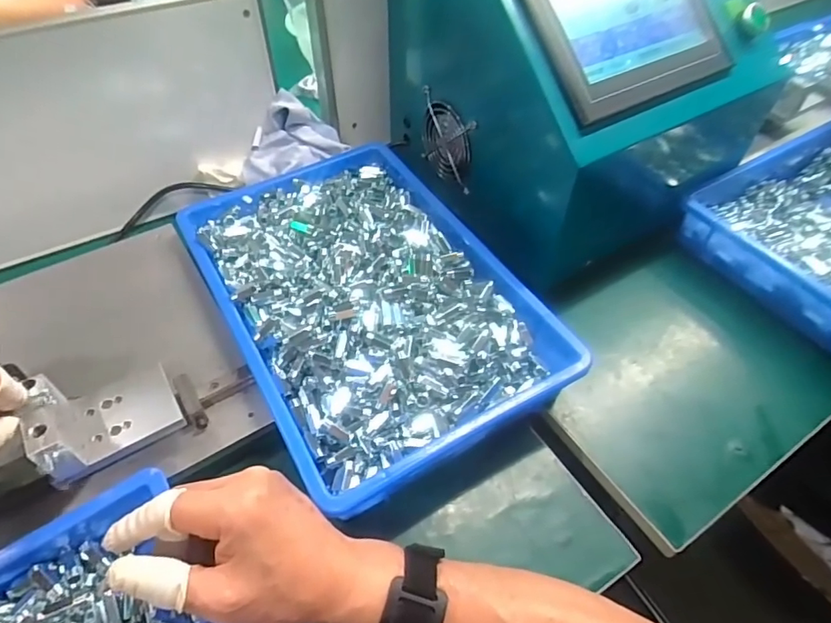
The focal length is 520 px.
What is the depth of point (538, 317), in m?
0.466
